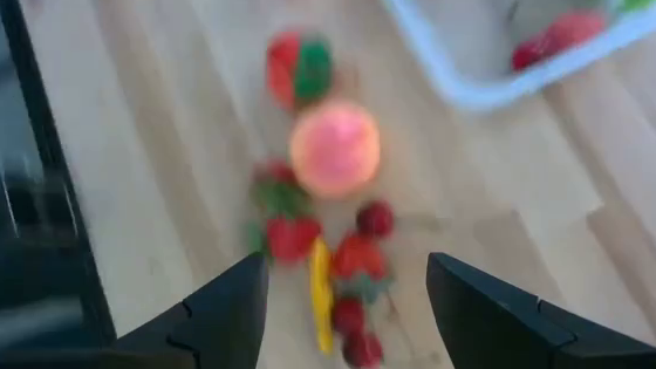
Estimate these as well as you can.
What gripper opening do I need for the peach ball? A rough figure will do.
Answer:
approximately 2 inches
What's the distance to the peach ball from the camera position? A rough figure will do.
Answer:
approximately 8 inches
